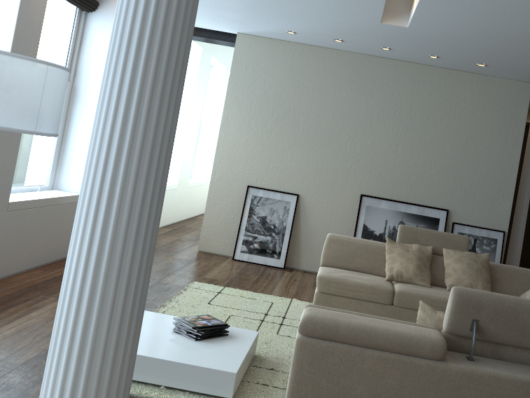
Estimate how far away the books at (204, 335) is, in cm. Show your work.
Opposite edges: (173, 330), (228, 333)
Real size ~ 37.8 cm
Apparent size = sqrt((228 - 173)**2 + (333 - 330)**2) = 55 px
Focal length ~ 620 px
Distance = focal length * real size / apparent size = 620 * 37.8 / 55 = 426.1 cm
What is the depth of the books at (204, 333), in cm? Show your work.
Opposite edges: (174, 330), (228, 334)
Real size ~ 36.8 cm
Apparent size = sqrt((228 - 174)**2 + (334 - 330)**2) = 54 px
Distance = focal length * real size / apparent size = 620 * 36.8 / 54 = 422.5 cm
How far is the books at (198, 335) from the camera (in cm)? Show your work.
Opposite edges: (173, 331), (228, 334)
Real size ~ 37.2 cm
Apparent size = sqrt((228 - 173)**2 + (334 - 331)**2) = 55 px
Distance = focal length * real size / apparent size = 620 * 37.2 / 55 = 419.3 cm
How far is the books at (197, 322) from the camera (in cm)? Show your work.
Opposite edges: (173, 319), (229, 326)
Real size ~ 38.0 cm
Apparent size = sqrt((229 - 173)**2 + (326 - 319)**2) = 56 px
Distance = focal length * real size / apparent size = 620 * 38.0 / 56 = 420.7 cm
